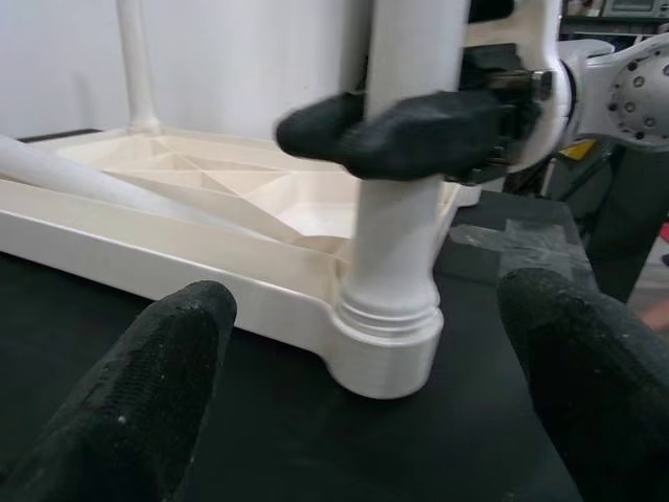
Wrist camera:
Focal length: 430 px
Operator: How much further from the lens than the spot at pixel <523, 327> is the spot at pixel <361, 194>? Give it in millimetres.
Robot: roughly 93 millimetres
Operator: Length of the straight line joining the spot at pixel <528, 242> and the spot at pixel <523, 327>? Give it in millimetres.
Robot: roughly 389 millimetres
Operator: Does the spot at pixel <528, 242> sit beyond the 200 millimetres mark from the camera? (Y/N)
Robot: Y
